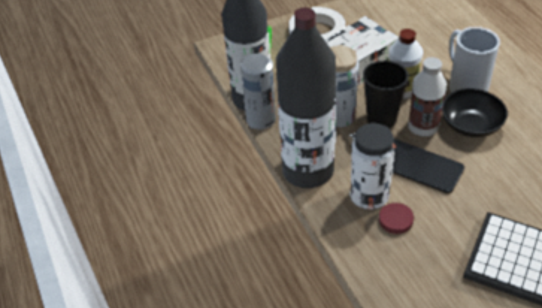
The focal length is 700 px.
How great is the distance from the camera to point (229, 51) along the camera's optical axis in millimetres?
1211

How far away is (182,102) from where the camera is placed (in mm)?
2516

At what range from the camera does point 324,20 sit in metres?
1.460

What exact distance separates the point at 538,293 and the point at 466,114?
15.38 inches

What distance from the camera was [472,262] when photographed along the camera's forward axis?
1.014 metres

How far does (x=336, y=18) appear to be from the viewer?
1.434m

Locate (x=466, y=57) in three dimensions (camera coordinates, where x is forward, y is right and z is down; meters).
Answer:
(1.220, 0.345, -0.170)

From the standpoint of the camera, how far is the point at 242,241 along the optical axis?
2.072 metres

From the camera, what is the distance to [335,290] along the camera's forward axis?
193.3cm

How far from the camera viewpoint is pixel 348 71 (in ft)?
3.791

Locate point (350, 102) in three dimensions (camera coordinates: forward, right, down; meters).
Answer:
(1.205, 0.137, -0.089)

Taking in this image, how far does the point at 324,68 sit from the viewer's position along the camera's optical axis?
987 millimetres

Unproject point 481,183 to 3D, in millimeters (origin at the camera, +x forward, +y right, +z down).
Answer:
(1138, 349, 48)

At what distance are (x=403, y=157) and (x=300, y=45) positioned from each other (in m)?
0.317
